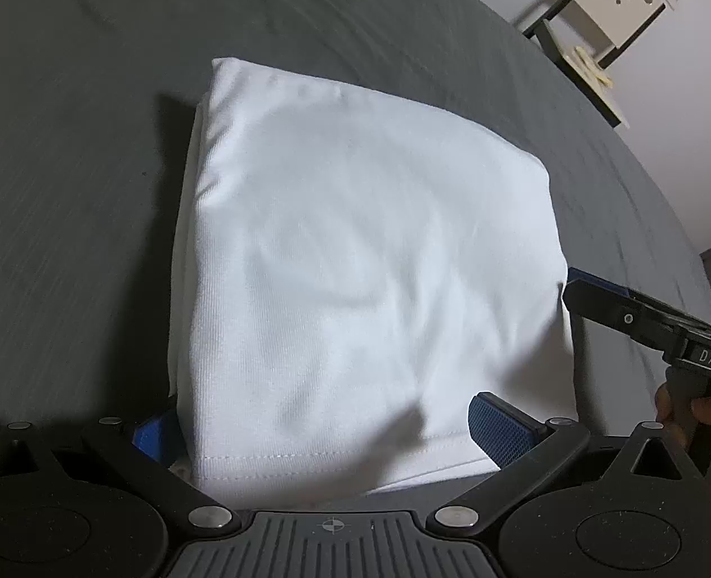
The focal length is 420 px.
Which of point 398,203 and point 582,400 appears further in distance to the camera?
point 582,400

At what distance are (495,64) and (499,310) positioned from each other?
1.230 feet

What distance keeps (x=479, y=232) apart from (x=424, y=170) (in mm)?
41

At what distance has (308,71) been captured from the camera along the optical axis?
0.767ft

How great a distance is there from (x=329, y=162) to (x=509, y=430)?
0.387ft

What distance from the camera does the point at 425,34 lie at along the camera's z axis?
35.9 centimetres

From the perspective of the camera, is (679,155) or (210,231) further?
(679,155)

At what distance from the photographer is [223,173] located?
137mm

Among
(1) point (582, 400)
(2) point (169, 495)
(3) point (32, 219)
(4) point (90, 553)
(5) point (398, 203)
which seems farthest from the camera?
(1) point (582, 400)

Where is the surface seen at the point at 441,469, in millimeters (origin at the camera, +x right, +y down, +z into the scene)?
(35, 72, 156)

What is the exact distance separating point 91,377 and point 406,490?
0.125m

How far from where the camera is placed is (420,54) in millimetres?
329

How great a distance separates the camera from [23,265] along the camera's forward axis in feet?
0.369

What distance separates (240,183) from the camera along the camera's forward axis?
0.139 metres

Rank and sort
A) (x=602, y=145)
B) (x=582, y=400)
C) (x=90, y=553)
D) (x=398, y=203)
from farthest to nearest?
(x=602, y=145), (x=582, y=400), (x=398, y=203), (x=90, y=553)

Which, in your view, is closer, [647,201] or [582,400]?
[582,400]

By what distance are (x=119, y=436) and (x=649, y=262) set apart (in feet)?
2.138

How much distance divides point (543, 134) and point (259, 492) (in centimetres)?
45.6

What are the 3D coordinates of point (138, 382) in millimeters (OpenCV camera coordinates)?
(-71, 31, 124)

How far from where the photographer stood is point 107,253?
0.133 metres

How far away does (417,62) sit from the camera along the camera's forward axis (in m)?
0.320

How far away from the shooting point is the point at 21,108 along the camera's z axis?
0.126m

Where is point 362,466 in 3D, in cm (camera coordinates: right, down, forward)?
(0.3, 6.0, 13.4)
